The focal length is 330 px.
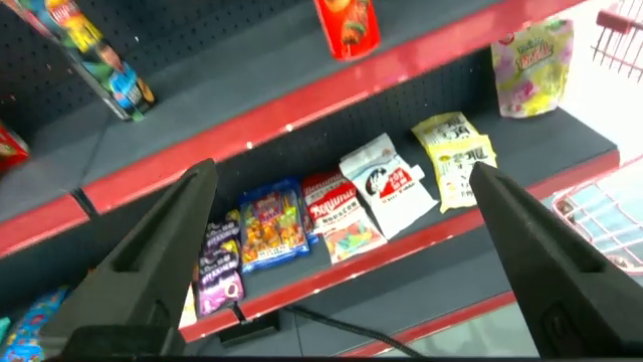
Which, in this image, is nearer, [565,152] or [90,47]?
[90,47]

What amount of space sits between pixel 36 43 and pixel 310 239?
0.624 metres

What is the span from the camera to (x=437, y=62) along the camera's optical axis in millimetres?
407

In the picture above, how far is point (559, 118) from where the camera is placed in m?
0.771

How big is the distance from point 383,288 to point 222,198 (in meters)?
0.563

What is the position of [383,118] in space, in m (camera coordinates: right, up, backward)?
(0.158, 0.173, -0.840)

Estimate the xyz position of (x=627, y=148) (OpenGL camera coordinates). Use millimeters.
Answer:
(1050, 133, -1141)

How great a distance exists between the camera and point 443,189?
2.344 feet

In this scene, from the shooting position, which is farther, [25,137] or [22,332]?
[22,332]

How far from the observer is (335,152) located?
0.874 m

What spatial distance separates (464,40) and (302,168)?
0.547m

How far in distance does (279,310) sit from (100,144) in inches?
31.02

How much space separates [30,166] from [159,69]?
0.890 feet

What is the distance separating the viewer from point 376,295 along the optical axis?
1.039 m

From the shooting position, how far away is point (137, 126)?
0.502 meters

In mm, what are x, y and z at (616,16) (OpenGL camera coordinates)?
(545, 314, -617)

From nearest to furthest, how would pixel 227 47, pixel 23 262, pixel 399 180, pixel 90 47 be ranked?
pixel 90 47 < pixel 227 47 < pixel 399 180 < pixel 23 262

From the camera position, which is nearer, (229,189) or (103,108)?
(103,108)

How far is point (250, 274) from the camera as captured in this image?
0.757 m

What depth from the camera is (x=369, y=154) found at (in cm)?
79.9

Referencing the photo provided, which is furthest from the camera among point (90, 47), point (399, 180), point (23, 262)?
point (23, 262)

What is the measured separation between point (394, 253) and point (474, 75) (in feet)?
1.589

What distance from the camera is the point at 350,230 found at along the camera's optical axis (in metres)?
0.724
